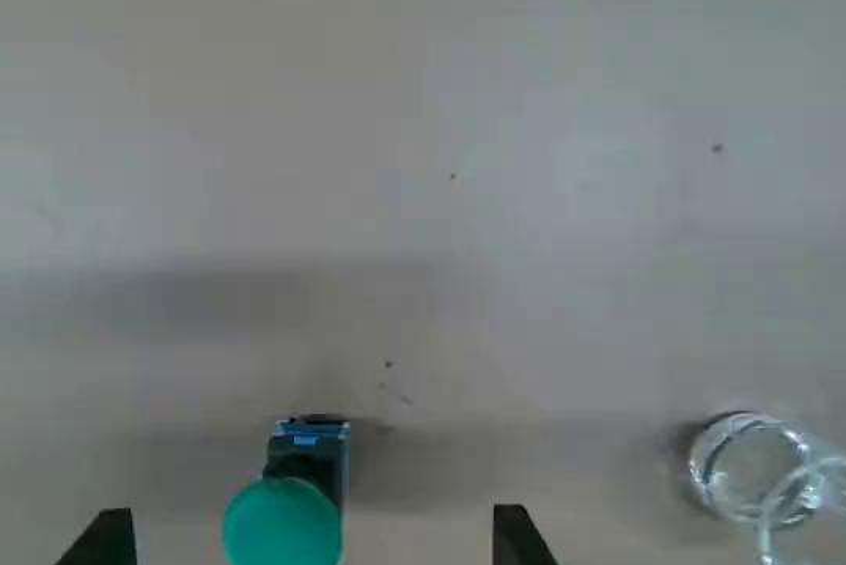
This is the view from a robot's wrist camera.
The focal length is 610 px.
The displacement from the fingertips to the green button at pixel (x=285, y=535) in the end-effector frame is 1 centimetre left, 2 centimetres down and 3 centimetres forward.
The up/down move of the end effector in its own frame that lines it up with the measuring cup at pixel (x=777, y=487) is 3 centimetres down.
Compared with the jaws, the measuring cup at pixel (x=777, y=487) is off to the right.
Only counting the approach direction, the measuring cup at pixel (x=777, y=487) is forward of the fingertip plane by 9 centimetres.
